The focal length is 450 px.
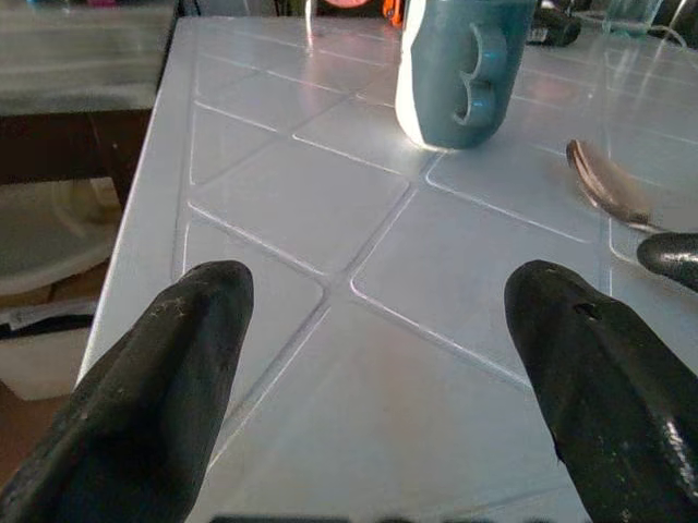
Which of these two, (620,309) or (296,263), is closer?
(620,309)

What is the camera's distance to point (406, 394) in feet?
0.472

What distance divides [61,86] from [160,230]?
26.2cm

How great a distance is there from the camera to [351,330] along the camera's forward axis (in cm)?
16.5

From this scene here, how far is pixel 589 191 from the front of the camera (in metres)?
0.249

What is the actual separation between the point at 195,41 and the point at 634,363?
0.579 m

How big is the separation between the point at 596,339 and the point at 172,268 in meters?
0.166

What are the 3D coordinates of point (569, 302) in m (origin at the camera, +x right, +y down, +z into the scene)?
(0.039, 0.007, 0.079)

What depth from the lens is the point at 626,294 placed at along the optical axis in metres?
0.194

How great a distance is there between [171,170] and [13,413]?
36.49 inches

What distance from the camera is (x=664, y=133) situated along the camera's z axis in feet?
1.175

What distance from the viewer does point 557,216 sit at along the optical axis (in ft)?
0.795

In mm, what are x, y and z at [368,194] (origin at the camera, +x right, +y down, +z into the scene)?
(8, -37, 248)

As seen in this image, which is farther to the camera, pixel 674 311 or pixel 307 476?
pixel 674 311

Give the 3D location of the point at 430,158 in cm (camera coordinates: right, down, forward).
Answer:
(5.0, -6.7, 29.1)

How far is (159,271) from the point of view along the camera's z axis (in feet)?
0.611

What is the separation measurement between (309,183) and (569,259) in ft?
0.470

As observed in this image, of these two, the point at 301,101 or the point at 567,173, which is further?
the point at 301,101

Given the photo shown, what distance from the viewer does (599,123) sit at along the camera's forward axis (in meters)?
0.364

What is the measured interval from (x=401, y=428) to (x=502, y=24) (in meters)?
0.218

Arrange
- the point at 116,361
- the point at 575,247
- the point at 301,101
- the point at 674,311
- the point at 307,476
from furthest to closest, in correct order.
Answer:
the point at 301,101
the point at 575,247
the point at 674,311
the point at 307,476
the point at 116,361

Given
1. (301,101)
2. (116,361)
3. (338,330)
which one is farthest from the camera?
(301,101)

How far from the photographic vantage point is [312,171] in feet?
0.879
